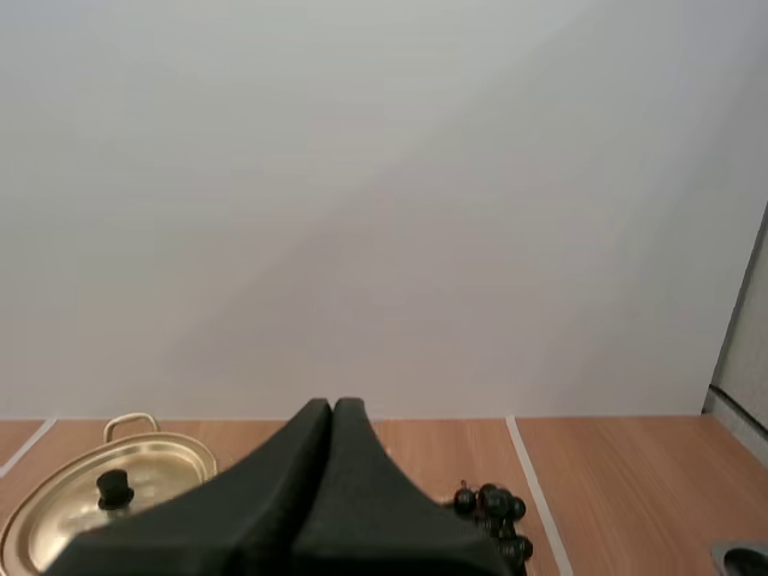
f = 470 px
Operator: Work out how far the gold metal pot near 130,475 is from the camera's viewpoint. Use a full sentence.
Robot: The z-distance from the camera to the gold metal pot near 130,475 is 44.1 cm.
